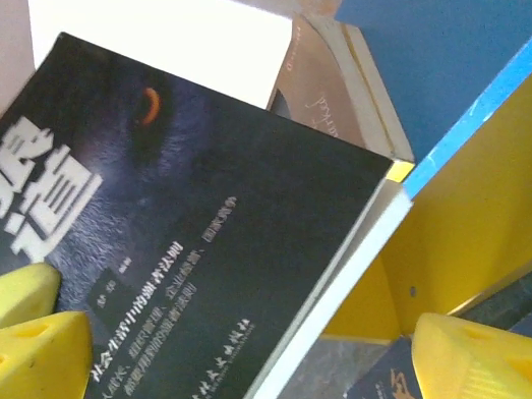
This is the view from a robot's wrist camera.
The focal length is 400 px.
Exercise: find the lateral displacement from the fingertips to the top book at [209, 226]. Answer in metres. left: 0.014
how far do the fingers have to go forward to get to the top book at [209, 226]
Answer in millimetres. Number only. 35
